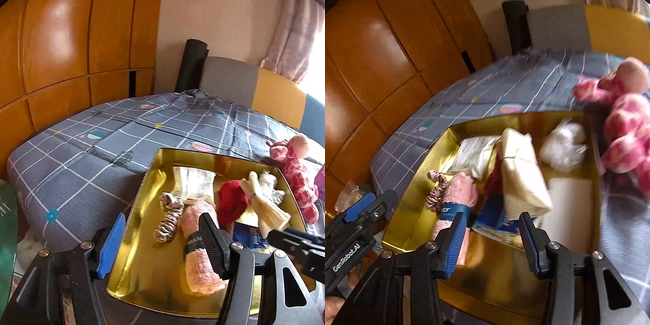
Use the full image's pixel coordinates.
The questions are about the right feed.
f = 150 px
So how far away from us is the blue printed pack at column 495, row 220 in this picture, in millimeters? 164
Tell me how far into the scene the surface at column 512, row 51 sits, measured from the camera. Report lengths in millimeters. 891
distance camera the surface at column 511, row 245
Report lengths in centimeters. 14.2
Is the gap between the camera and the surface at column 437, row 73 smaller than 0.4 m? No
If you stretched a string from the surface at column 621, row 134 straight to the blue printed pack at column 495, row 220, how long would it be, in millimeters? 185
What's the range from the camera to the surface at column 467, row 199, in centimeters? 19.9
